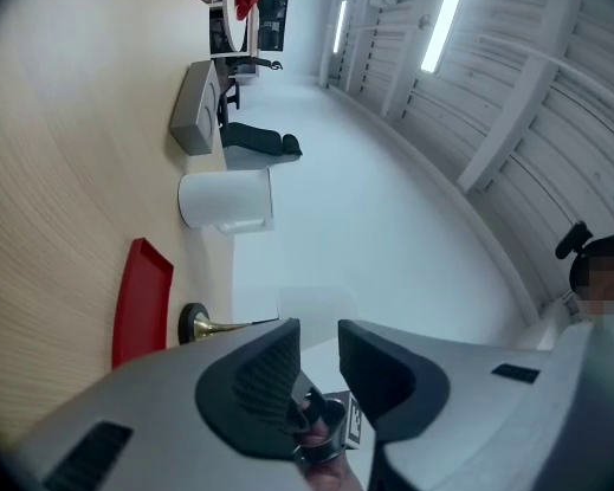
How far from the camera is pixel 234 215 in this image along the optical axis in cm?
46.2

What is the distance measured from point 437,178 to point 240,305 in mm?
2126

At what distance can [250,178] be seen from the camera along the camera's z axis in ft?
1.455

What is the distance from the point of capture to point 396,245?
1121 mm

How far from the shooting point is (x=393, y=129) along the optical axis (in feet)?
6.772

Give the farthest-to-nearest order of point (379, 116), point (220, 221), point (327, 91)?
point (327, 91) → point (379, 116) → point (220, 221)

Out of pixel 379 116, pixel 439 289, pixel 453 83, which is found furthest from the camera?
pixel 379 116

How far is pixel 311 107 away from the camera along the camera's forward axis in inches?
104.96

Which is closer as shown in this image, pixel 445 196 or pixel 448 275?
pixel 448 275

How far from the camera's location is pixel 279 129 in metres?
1.961

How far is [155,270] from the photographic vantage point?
0.288 m

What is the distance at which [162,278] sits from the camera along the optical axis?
30.6cm

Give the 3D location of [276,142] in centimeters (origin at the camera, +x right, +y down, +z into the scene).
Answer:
(-29.8, -95.6, 151.3)

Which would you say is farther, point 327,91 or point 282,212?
point 327,91

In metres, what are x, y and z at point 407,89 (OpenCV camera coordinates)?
(1.526, -2.380, 1.920)

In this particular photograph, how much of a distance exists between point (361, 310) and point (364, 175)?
1.222 metres

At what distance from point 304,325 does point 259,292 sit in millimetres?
546

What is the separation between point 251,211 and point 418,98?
122.02 inches

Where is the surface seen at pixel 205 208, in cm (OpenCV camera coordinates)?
(-26.3, -9.0, 42.6)

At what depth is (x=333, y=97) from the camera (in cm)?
330.3

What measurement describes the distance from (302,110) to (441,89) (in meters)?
2.117

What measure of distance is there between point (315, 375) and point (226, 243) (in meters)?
0.734

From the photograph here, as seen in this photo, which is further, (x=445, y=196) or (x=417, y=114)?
(x=417, y=114)
